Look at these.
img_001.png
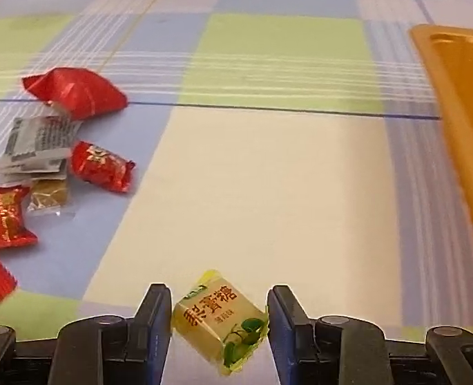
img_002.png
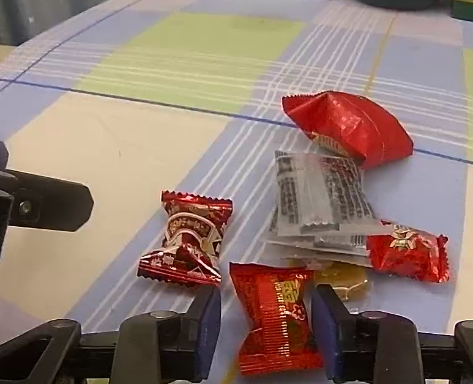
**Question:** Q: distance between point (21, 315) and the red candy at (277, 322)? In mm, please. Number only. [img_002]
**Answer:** 114

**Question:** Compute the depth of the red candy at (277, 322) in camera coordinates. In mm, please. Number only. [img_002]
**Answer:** 156

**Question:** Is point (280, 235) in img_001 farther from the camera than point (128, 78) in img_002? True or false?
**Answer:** false

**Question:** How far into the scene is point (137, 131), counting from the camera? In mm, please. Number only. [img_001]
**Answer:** 340

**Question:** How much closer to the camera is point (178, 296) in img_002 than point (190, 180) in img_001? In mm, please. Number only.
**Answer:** 112

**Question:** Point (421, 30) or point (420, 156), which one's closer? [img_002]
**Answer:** point (420, 156)

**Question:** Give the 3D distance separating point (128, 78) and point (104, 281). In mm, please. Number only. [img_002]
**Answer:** 200

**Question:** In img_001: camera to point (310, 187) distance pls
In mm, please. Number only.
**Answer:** 291

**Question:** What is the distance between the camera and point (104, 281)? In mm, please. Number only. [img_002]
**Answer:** 198

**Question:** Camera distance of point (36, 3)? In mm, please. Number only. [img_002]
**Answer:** 984

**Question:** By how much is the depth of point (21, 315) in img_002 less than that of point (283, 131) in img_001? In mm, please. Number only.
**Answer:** 150

